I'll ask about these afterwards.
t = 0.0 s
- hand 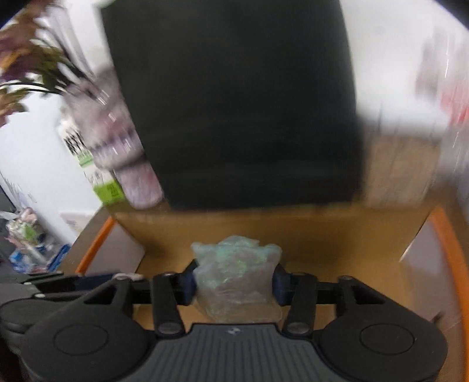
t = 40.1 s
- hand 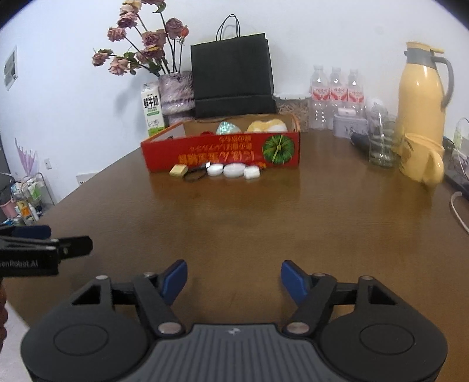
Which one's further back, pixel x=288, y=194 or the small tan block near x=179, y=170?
Probably the small tan block near x=179, y=170.
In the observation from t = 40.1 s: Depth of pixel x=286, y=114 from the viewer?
About 541 millimetres from the camera.
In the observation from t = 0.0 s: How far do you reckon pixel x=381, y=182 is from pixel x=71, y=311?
Around 272 millimetres, point to point.
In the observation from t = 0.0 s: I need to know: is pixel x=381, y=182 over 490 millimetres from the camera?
No.
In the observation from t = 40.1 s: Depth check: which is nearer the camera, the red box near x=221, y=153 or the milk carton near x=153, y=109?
That's the red box.
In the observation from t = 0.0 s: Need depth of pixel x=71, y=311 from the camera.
I'd estimate 52 millimetres.
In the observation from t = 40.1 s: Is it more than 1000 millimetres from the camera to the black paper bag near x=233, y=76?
No.
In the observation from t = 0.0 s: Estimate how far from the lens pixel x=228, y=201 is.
The depth is 283 millimetres.
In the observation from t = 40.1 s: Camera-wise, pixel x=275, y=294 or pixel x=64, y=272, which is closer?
That's pixel x=275, y=294.
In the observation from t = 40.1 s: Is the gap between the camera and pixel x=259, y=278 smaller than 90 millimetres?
No.
